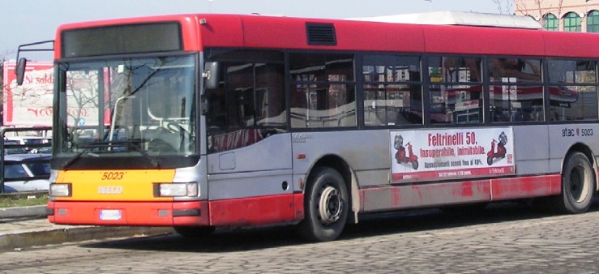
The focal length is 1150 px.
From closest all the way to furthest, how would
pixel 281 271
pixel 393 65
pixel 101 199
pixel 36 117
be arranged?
pixel 281 271 → pixel 101 199 → pixel 393 65 → pixel 36 117

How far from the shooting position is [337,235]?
15.2 meters

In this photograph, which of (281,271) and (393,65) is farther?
(393,65)

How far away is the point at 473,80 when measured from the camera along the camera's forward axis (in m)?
17.5

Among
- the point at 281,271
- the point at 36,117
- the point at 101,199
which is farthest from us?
the point at 36,117

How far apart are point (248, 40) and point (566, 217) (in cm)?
704

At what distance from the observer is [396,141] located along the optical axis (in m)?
16.1

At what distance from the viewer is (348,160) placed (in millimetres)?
15359

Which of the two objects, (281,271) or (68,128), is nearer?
(281,271)

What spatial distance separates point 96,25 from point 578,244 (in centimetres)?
647

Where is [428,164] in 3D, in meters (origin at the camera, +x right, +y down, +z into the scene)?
(1.85, 0.39, 16.50)

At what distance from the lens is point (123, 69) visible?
551 inches

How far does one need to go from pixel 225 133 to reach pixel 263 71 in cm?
109

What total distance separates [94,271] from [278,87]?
12.8 ft

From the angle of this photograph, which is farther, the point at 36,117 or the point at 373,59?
the point at 36,117

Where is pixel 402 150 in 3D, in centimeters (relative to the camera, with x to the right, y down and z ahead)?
(145, 19, 1619)

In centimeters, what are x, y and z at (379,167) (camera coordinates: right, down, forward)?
(111, 42, 1584)

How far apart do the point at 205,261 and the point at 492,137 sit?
653cm

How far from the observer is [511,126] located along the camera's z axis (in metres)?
17.9

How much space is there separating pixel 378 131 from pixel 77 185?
428 cm

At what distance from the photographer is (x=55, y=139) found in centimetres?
1441

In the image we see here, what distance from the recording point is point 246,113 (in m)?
14.0

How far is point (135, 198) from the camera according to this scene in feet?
44.5
